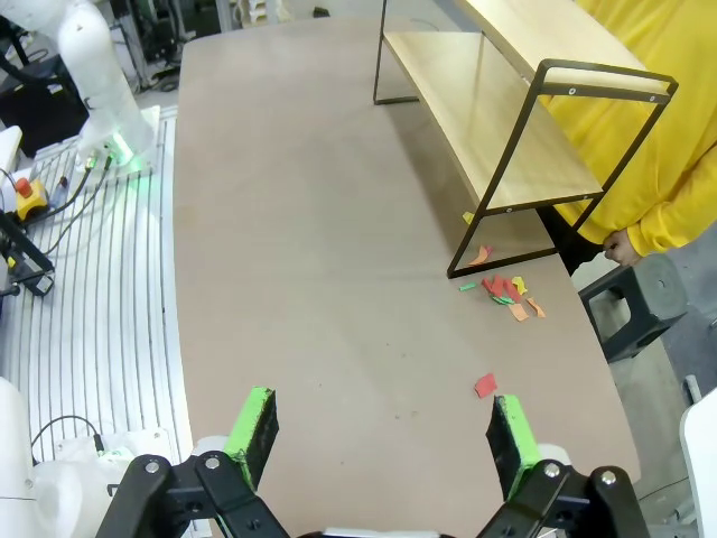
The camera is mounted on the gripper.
Identify whichever of the scraps at (x=505, y=290) and the spot at (x=147, y=91) lies farther from the camera.
A. the scraps at (x=505, y=290)
B. the spot at (x=147, y=91)
B.
Calculate the distance from the spot at (x=164, y=389) to the spot at (x=354, y=122).
A. 78 in
B. 43 in
C. 23 in
D. 142 in
C.
Roughly how far is the scraps at (x=505, y=290) from the spot at (x=20, y=467) in the actual scene?
A. 12 in
B. 24 in
C. 96 in
D. 48 in
B.
